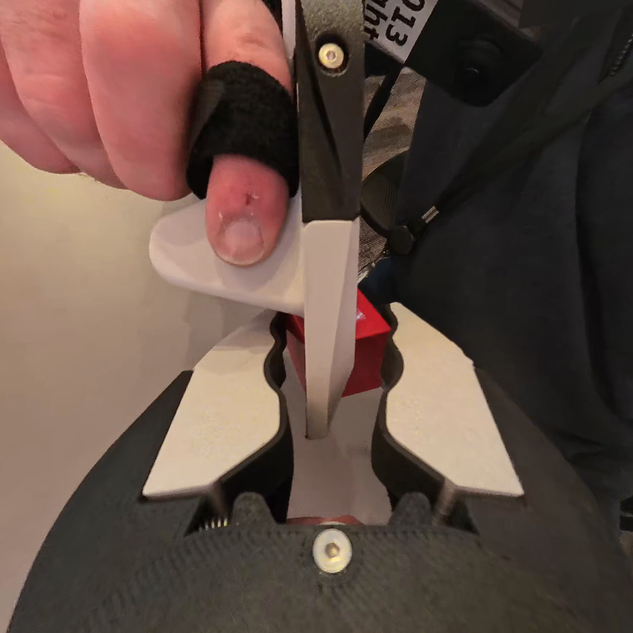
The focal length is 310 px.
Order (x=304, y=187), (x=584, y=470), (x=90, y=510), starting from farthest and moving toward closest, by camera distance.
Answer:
(x=584, y=470) → (x=304, y=187) → (x=90, y=510)

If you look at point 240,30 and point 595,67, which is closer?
point 240,30

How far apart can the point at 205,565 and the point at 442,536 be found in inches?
1.47

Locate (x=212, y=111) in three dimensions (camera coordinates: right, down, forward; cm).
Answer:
(-2.5, -4.9, 8.1)

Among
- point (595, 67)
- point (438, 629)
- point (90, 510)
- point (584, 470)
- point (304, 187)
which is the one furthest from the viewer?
point (584, 470)

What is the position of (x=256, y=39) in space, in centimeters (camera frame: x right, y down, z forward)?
(-1.5, -6.9, 8.4)

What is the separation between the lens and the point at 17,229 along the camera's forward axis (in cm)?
26.9

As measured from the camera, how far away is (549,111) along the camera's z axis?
0.691 feet

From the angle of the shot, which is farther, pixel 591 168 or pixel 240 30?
pixel 591 168

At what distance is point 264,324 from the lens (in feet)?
0.371

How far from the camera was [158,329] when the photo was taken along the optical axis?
27.2cm

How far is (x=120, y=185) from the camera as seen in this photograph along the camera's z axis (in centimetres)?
11.3

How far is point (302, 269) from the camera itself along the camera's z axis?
0.301 ft

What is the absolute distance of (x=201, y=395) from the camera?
83 mm

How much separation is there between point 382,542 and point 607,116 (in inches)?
11.03

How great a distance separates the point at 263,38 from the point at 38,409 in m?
0.265

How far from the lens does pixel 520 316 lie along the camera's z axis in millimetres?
251

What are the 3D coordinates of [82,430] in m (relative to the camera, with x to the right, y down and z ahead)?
(-0.166, 0.082, 0.228)

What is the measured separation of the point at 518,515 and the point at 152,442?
0.076m

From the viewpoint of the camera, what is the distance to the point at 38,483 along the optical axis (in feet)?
0.688

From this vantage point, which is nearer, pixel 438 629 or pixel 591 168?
pixel 438 629

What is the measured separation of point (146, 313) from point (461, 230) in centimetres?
28.0

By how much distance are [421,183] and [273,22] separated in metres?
0.229
